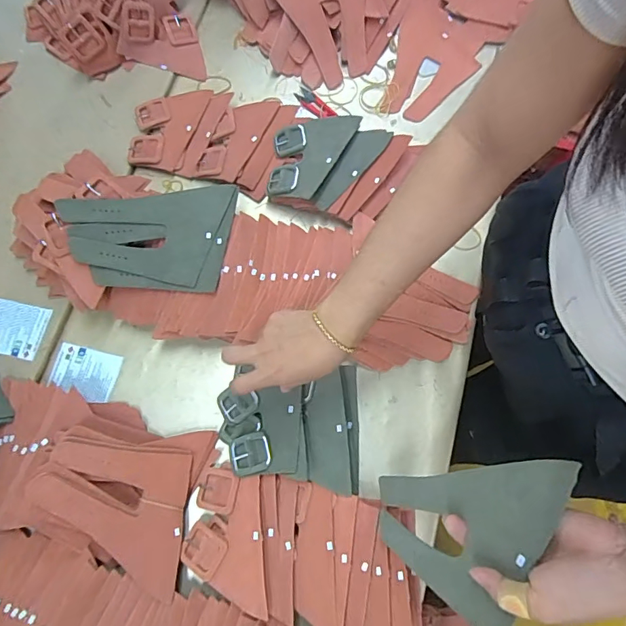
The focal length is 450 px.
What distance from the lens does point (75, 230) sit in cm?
53.5

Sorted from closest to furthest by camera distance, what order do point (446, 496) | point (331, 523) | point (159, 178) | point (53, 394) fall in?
point (446, 496), point (331, 523), point (53, 394), point (159, 178)

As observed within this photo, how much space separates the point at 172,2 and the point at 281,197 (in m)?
0.38

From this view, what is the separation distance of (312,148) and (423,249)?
302 millimetres

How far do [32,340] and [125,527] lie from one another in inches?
10.66

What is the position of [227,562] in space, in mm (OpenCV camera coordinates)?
(-93, 271, 491)

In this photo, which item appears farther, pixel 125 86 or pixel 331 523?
pixel 125 86

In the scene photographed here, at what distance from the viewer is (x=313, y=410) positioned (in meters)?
0.55

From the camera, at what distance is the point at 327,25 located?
674 millimetres

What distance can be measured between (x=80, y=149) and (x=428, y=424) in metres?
0.64

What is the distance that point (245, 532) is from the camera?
0.50 metres

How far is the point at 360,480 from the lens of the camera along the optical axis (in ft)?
1.76

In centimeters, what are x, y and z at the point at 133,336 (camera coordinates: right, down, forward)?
(-23.6, 3.1, 59.1)

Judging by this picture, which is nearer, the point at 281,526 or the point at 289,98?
the point at 281,526

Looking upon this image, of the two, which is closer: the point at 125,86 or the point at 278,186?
the point at 278,186

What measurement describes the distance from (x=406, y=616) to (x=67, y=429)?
42.6 centimetres

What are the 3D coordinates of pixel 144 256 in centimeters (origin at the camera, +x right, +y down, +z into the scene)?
(-20.9, -7.1, 55.4)

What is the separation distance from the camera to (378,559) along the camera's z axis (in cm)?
49.2

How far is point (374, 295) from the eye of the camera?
405mm

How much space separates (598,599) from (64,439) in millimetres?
514

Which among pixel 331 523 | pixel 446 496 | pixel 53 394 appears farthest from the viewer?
pixel 53 394

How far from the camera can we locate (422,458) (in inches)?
21.55

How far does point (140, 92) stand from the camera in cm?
68.8
